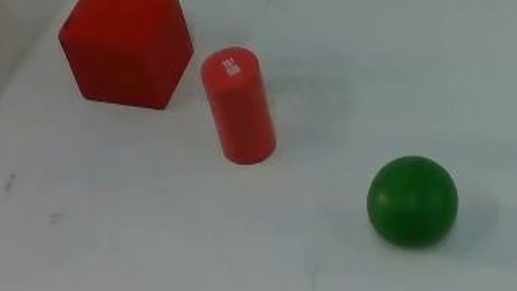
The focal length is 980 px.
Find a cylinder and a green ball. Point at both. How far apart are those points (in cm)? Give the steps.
Cylinder: pixel (238, 104), depth ≈ 48.1 cm
Green ball: pixel (412, 202), depth ≈ 45.3 cm
Gap across the image ≈ 9.7 cm
Depth gap = 48.1 - 45.3 = 2.8 cm
Distance = √(gap across the image² + depth gap²) = √(9.7² + 2.8²) = 10.1 cm
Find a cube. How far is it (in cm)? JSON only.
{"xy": [125, 44], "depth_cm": 50.8}
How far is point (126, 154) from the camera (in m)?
0.526
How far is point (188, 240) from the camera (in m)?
0.487
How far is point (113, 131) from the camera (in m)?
0.537
